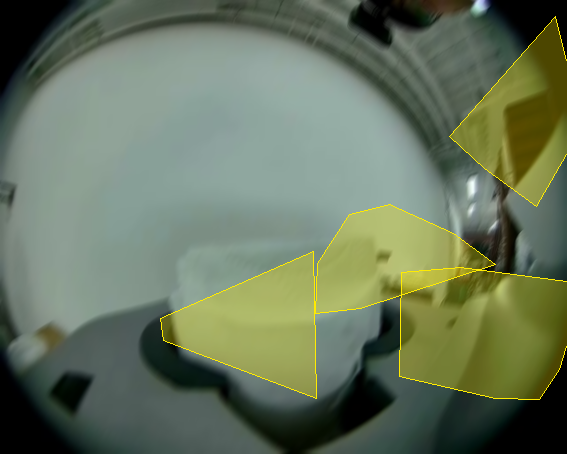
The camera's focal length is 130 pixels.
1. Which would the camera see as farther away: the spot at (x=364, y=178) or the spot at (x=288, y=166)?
the spot at (x=364, y=178)
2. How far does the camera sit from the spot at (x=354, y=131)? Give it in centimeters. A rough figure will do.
approximately 49 cm
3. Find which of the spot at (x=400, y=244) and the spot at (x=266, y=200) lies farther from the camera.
the spot at (x=400, y=244)
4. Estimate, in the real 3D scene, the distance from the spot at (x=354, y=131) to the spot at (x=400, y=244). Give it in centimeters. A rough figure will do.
approximately 58 cm
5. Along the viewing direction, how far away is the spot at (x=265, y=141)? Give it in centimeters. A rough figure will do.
approximately 34 cm
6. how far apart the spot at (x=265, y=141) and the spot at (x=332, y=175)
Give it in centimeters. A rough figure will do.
approximately 23 cm
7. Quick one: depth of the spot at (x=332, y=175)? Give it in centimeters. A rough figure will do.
approximately 41 cm
